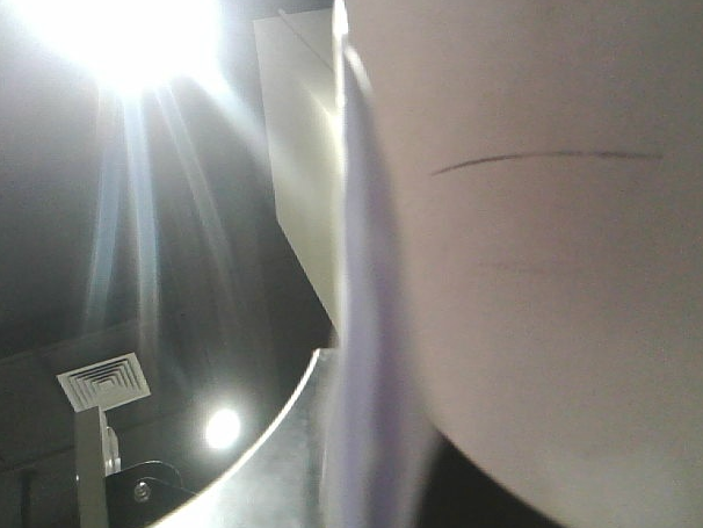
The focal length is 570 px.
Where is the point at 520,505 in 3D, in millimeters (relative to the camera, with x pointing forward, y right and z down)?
(66, 19, 27)

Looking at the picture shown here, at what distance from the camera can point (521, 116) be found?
9.3 centimetres

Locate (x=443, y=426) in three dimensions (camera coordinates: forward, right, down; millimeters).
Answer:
(130, 21, 36)

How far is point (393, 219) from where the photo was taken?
123mm

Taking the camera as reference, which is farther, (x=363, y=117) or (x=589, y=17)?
(x=363, y=117)

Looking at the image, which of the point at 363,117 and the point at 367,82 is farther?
the point at 363,117

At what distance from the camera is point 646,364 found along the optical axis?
8.9 cm

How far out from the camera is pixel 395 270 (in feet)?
0.419

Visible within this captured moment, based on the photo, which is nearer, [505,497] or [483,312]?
[505,497]

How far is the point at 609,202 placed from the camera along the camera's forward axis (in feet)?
0.286

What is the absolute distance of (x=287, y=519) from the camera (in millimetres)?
62

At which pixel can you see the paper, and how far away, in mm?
(535, 217), 95 mm

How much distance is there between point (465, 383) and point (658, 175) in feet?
0.168

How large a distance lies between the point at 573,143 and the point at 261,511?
0.068 m

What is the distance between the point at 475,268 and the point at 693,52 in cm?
4.7

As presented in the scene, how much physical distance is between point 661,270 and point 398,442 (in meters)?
0.046

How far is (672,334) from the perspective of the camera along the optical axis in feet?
0.282

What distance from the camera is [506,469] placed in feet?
0.371
